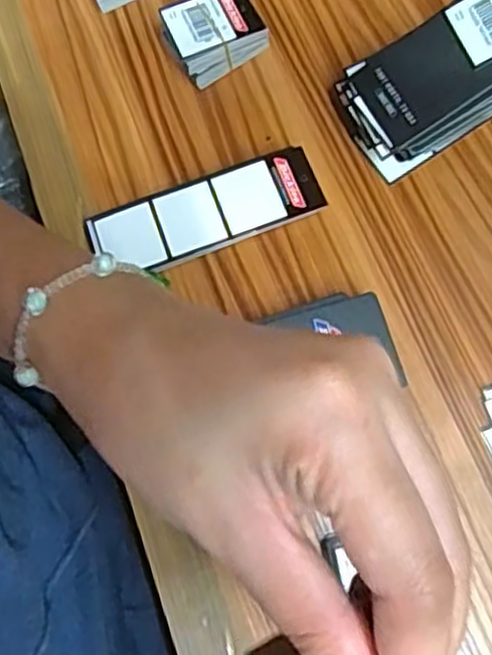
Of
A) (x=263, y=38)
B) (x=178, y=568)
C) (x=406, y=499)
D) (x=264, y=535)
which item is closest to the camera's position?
(x=406, y=499)

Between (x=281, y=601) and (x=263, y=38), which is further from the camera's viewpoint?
(x=263, y=38)

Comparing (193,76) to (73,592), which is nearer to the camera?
(73,592)

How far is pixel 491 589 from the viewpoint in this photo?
361 millimetres

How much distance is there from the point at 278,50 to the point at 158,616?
1.073 ft

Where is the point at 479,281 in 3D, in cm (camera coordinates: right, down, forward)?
(12.3, -2.5, 38.9)

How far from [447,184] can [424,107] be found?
52 millimetres

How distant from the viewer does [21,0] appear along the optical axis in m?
0.426

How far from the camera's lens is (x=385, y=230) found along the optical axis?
15.53 inches

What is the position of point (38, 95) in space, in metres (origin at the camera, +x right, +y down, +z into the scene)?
(-0.124, -0.138, 0.416)

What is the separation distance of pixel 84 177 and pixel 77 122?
38mm

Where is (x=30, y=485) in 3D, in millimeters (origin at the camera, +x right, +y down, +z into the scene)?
(-105, 75, 370)

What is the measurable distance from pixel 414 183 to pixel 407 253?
0.041 m

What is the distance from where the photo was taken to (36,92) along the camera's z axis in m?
0.417

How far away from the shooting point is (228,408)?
0.561ft

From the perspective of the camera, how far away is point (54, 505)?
0.379 metres

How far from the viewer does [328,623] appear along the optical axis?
0.174 meters

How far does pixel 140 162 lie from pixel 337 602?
0.289 m

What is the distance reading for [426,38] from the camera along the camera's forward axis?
36.4 cm

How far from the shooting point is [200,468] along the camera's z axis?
0.179 m

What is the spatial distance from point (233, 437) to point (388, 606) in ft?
0.151

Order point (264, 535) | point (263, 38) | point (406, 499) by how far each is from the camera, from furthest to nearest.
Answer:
point (263, 38) → point (264, 535) → point (406, 499)

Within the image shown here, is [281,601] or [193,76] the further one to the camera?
[193,76]
